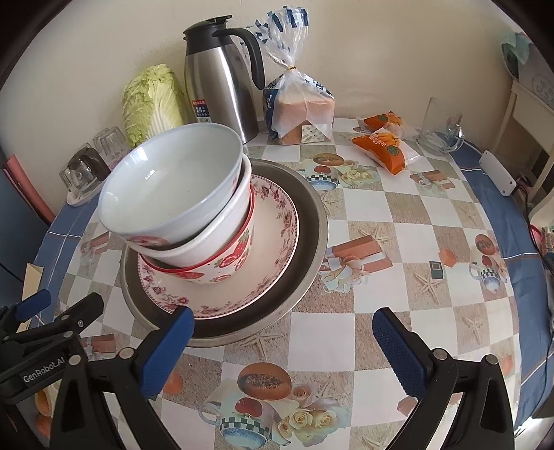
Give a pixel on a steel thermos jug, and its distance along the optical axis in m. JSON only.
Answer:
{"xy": [221, 79], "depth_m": 0.306}

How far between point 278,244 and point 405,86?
0.493m

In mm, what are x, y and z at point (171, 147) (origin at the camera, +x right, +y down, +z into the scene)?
(-92, -69, 163)

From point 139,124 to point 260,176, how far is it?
0.998 ft

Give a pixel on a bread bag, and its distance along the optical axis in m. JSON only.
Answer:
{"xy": [298, 110], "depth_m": 0.315}

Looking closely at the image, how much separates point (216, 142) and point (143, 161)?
0.222 feet

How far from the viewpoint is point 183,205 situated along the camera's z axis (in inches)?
6.39

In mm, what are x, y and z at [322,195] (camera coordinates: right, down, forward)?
(65, -43, 301)

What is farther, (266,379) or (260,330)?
(266,379)

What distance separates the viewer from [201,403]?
15.0 centimetres

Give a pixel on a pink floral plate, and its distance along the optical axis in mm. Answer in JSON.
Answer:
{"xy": [277, 236], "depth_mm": 220}

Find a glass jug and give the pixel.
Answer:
(438, 135)

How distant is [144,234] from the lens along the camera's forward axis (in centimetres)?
9.7

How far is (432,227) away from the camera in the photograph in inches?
9.81

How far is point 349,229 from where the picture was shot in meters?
0.262

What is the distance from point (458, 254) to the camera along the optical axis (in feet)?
0.714

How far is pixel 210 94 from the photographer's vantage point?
1.047ft

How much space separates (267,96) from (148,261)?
1.135 ft

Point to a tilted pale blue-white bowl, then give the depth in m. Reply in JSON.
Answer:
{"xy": [172, 183], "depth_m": 0.167}

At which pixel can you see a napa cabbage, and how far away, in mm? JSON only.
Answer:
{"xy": [151, 100], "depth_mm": 302}

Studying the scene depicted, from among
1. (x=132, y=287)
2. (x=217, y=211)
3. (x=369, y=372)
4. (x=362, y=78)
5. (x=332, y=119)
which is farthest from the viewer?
(x=362, y=78)

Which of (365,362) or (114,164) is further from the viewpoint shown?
(114,164)

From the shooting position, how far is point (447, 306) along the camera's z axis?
0.593ft
